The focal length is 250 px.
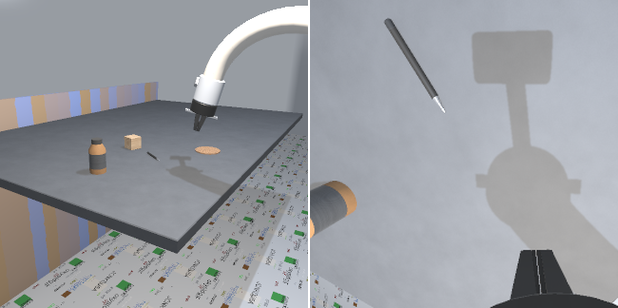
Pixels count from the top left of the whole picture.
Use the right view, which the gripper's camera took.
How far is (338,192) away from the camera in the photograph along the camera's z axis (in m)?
0.337

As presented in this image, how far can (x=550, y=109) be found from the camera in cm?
21.5

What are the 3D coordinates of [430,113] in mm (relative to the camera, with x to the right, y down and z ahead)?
(-32, -40, 268)

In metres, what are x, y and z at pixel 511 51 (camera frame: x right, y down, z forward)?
(0.042, -0.087, 0.217)

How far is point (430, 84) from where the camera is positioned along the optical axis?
0.253 metres

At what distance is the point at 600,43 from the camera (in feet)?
0.608

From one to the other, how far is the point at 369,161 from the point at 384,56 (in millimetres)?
120

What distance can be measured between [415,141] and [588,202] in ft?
0.630

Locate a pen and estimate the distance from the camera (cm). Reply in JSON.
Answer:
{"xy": [412, 61], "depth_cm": 25.1}

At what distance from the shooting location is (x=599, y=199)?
217mm

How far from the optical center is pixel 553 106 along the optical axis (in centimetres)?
21.3

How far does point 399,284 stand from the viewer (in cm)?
37.5

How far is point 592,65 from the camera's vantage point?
0.191m
